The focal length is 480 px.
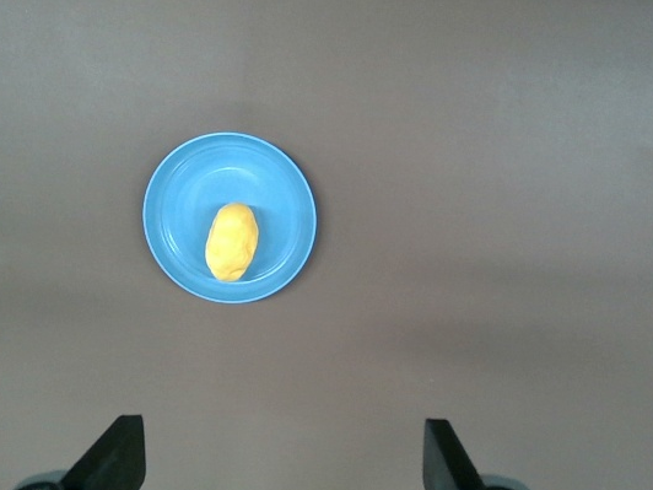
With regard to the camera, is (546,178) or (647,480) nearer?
(546,178)

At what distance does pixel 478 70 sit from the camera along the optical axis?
1.777 ft

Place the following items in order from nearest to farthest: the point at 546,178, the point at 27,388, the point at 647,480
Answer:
the point at 546,178 < the point at 27,388 < the point at 647,480

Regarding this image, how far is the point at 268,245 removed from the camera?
568 millimetres

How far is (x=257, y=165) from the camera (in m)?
0.55

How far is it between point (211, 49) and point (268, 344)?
356 mm

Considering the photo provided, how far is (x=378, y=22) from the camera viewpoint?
0.53m

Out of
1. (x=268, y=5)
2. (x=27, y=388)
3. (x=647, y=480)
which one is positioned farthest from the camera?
(x=647, y=480)

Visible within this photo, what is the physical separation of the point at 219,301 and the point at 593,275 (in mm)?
463

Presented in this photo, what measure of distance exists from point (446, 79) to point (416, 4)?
0.284ft

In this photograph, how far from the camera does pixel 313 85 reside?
1.775 ft

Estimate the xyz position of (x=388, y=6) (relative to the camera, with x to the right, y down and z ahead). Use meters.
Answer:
(0.068, -0.262, 0.526)

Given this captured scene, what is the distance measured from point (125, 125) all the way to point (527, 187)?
0.48m

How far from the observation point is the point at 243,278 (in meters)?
0.57

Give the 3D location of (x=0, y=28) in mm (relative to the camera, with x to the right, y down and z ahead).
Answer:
(-363, -240, 523)

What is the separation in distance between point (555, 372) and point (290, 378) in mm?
346

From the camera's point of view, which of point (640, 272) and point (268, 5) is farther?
point (640, 272)

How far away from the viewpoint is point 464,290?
59.2 centimetres

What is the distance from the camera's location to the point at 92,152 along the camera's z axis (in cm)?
55.2

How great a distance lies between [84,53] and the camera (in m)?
0.53

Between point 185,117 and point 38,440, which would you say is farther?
point 38,440

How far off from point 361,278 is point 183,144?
261mm

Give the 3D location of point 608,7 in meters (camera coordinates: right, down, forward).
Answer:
(0.312, -0.262, 0.531)
